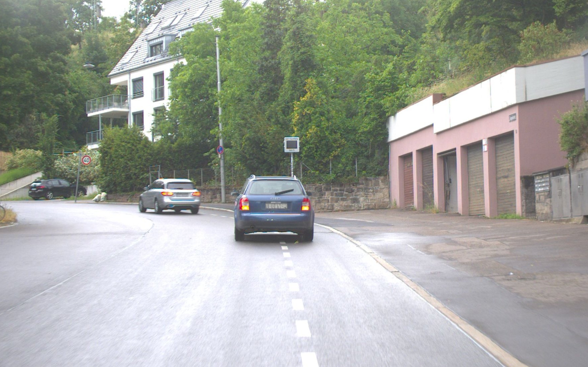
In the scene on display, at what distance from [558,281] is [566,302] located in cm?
239

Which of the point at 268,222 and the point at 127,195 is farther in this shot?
the point at 127,195

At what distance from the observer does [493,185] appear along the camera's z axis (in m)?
35.3

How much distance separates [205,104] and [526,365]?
197 feet

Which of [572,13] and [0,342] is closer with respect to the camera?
[0,342]

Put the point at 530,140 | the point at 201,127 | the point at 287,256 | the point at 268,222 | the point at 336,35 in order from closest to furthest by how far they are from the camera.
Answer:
the point at 287,256
the point at 268,222
the point at 530,140
the point at 336,35
the point at 201,127

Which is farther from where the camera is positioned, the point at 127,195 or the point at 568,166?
the point at 127,195

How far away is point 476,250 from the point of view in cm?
2031

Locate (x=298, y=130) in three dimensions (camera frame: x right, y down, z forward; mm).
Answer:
(216, -2308, 50445)

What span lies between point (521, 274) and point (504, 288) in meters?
1.78

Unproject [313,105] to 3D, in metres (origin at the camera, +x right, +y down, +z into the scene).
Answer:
(0.85, -3.33, 49.19)

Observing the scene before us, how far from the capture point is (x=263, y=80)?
5523 centimetres

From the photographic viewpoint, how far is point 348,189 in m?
48.5

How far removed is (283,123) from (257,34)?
719 cm

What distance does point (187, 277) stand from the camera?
16.0 m

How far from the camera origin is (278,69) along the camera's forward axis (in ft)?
180

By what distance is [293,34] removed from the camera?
54259 mm

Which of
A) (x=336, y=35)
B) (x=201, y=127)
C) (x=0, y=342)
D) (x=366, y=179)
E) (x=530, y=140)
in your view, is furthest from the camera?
(x=201, y=127)

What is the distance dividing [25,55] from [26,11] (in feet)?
8.25

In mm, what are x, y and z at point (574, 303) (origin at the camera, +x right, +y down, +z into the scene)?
(3069, 1300, 12497)

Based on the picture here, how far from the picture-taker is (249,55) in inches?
2207

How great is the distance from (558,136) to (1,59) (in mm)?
24642

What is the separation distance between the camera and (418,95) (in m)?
46.3
